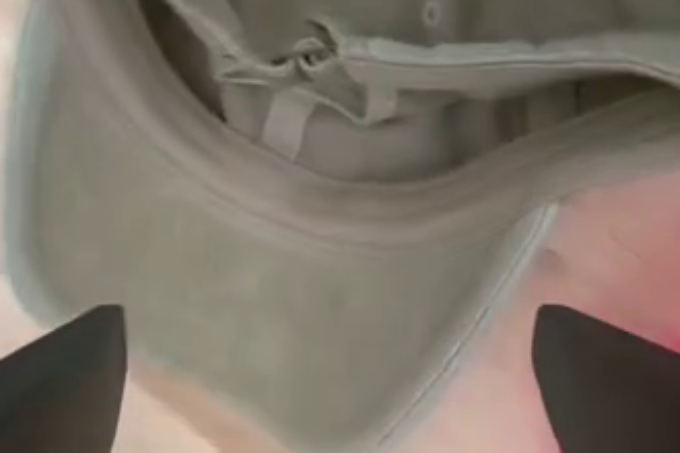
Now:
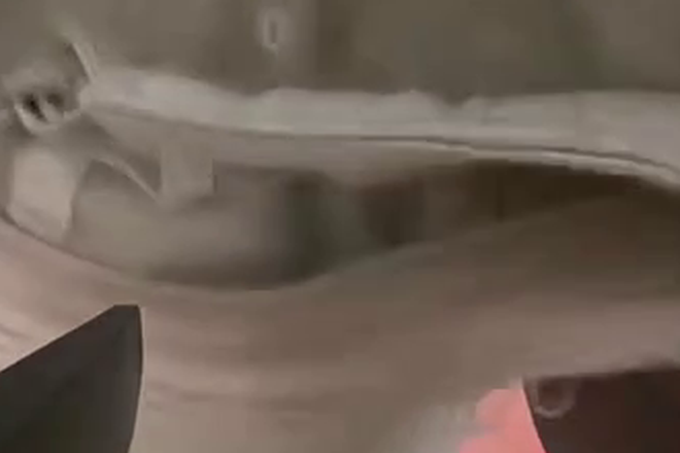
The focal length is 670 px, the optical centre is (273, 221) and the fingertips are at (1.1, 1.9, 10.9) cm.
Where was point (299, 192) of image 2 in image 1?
[450, 112]
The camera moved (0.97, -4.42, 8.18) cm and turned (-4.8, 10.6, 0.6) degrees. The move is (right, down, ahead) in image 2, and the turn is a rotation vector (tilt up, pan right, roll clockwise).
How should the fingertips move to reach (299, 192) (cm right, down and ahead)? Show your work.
Match in image 1: (450, 112)
Lens distortion: small
Without the rotation = (450, 112) rotated by (4.8, -10.6, -0.6) degrees = (323, 56)
Shift in y = 56 - 192 = -136 px
Pixels from centre = 56 - 221 = -165 px
Depth = (focal length * move down - pixels from centre * move ahead) / shift = (670 * (-4.42) - (-165) * 8.18) / (-136) = (-2961.4 - (-1349.7)) / (-136) = -1611.7 / (-136) = 11.9 cm
Right of the camera = (x - centre x) * depth / focal length = (299 - 273) * 11.9 / 670 = 0.5 cm
Down from the camera = (y - centre y) * depth / focal length = (192 - 221) * 11.9 / 670 = -0.5 cm
From the fingertips = (right, down, depth) - fingertips = (0.5, -0.5, 11.9) - (1.1, 1.9, 10.9) = (-0.6, -2.4, 1.0) cm
Between the fingers? no
